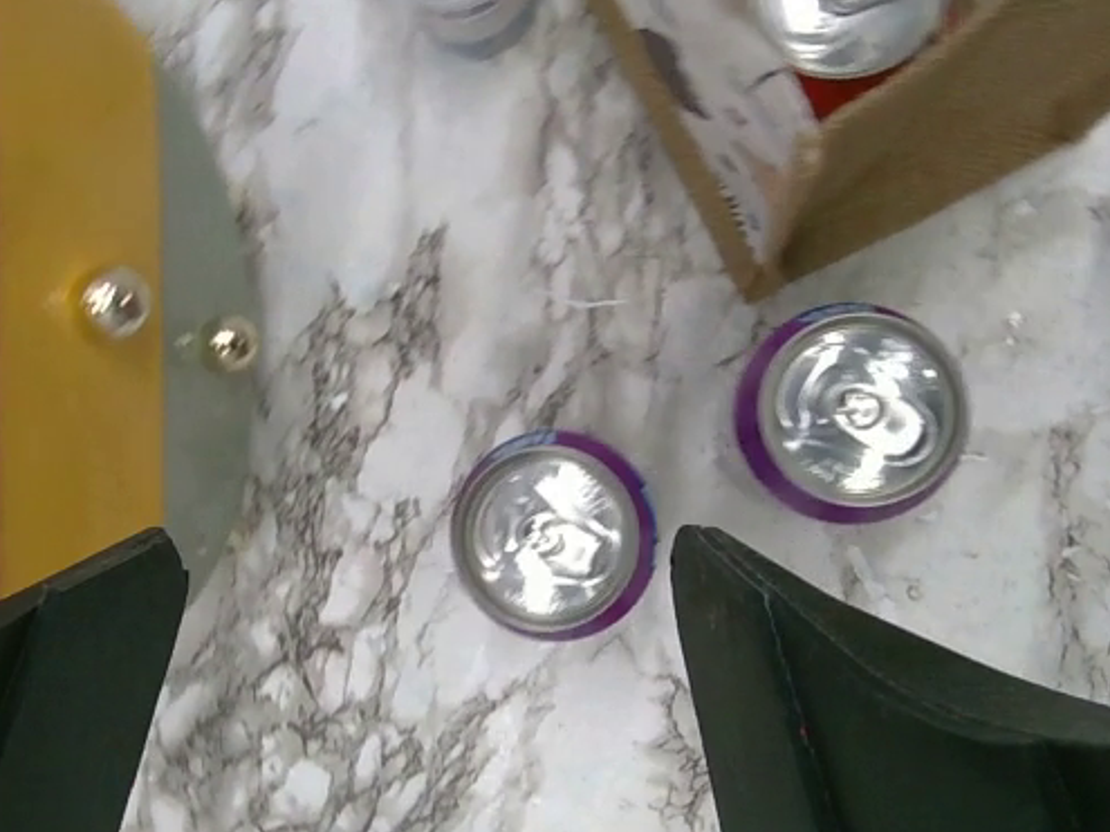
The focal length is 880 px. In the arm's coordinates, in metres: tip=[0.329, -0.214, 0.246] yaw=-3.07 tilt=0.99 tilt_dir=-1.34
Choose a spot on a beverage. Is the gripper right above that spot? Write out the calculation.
Beverage: at (552, 528)
Going straight down, the gripper lands at: (532, 537)
Gap right in the picture ≈ 0.006 m
Gap up in the picture ≈ 0.003 m
Picture right, in the arm's axes = (cos(yaw), sin(yaw)) = (cos(-3.07), sin(-3.07)) = (-0.997, -0.072)
Picture up, in the arm's axes = (-sin(yaw), cos(yaw)) = (0.072, -0.997)
Move = gap right · picture right + gap up · picture up = 0.006 · (-0.997, -0.072) + 0.003 · (0.072, -0.997) = (-0.006, -0.003) m
Target = tip + move = (0.329, -0.214) + (-0.006, -0.003) = (0.323, -0.217) m
Distance to move = √((-0.006)² + (-0.003)²) = 0.007 m
Lined up (within 0.02 m)? 0.007 < 0.02, so yes
